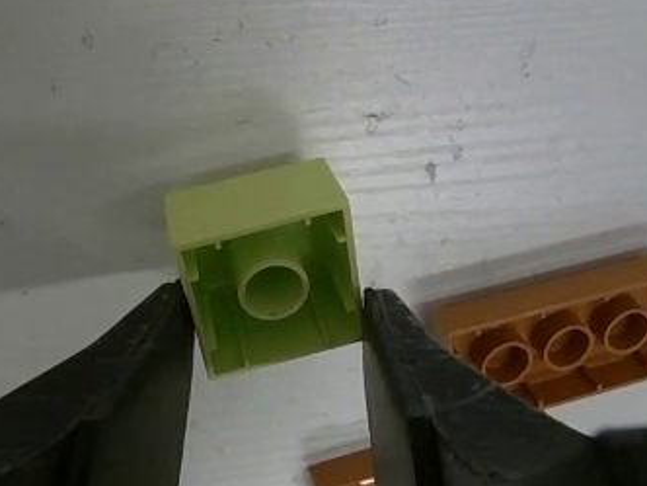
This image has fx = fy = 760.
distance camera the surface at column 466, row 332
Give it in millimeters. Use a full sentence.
The distance between the lens and the surface at column 466, row 332 is 173 mm.

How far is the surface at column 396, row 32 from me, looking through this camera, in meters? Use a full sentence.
From the viewpoint of this photo, the surface at column 396, row 32 is 0.148 m away.

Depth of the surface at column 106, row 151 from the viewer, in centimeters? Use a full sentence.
The range from the camera to the surface at column 106, row 151 is 14.5 cm.

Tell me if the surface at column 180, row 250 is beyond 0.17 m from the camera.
No

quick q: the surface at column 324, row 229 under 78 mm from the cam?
No

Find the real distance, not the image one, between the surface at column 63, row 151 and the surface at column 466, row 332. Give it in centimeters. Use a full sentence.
distance from the surface at column 63, row 151 to the surface at column 466, row 332 is roughly 9.5 cm

